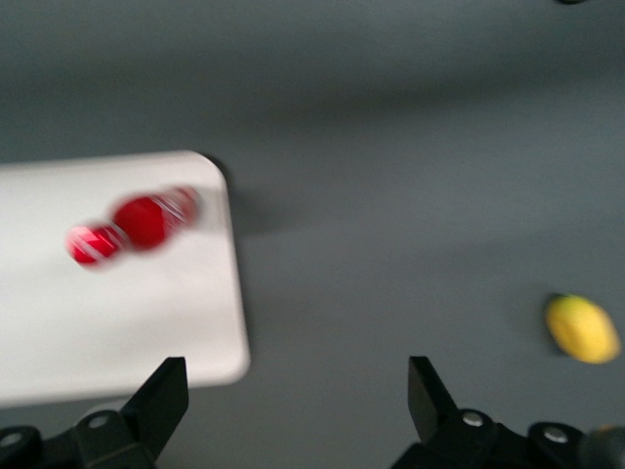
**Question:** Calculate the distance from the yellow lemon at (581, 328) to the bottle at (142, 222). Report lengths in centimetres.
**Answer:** ~46.5 cm

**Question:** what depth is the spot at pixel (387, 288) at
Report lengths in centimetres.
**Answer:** Estimated at 44.1 cm.

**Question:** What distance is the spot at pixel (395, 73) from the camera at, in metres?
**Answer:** Somewhere near 0.394 m.

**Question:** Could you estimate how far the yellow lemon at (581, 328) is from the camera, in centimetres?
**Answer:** Maybe 42.1 cm.

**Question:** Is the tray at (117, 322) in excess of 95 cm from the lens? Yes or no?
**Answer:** no

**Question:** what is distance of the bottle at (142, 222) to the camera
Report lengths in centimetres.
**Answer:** 26.7 cm.

